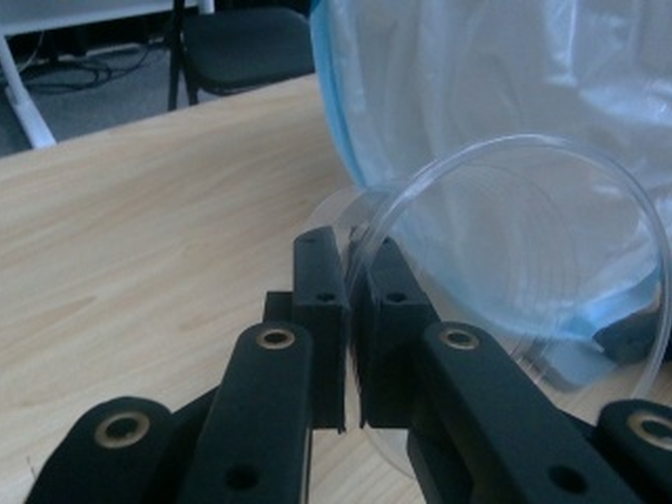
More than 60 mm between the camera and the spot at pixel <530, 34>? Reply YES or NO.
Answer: YES.
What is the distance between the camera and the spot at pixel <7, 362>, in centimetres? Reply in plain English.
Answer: Seen from the camera, the spot at pixel <7, 362> lies at a depth of 24.1 cm.
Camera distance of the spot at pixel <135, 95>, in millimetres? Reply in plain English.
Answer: The distance from the camera to the spot at pixel <135, 95> is 1651 mm.
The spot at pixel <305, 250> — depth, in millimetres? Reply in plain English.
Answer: The camera sees the spot at pixel <305, 250> at a depth of 104 mm.
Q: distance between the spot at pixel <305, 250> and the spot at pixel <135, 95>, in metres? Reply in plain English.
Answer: The spot at pixel <305, 250> and the spot at pixel <135, 95> are 1.815 m apart.
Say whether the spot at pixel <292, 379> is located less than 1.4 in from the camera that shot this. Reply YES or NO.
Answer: NO.
